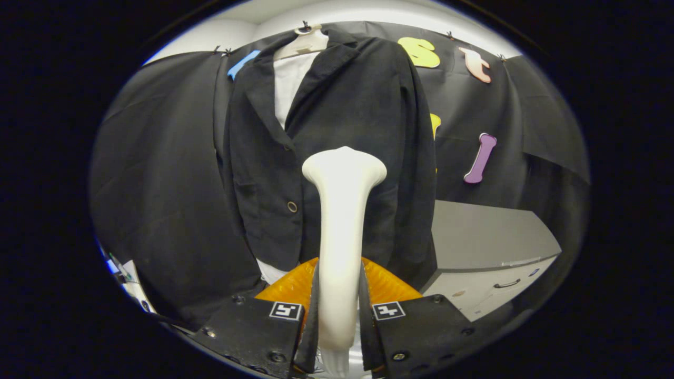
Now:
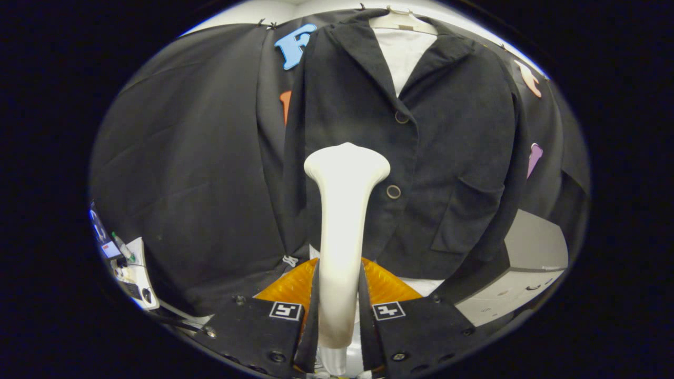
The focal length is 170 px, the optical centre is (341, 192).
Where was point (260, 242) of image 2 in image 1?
[236, 263]
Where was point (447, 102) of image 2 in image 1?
[321, 122]
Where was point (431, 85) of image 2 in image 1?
[309, 109]
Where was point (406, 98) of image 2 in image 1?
[289, 127]
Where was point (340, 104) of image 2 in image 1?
[248, 141]
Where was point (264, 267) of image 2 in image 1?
[245, 286]
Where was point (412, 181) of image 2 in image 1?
[301, 196]
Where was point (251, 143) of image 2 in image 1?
[213, 171]
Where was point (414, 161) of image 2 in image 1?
[296, 181]
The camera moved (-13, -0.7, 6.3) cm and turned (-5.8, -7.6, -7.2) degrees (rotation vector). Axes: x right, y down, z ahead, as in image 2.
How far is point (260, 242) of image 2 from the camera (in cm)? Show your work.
Same point in image 1: (236, 263)
Lens distortion: too large to triangulate
Depth: about 104.3 cm
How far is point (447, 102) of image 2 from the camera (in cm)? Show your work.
Same point in image 1: (321, 122)
Lens distortion: too large to triangulate
Depth: about 16.8 cm
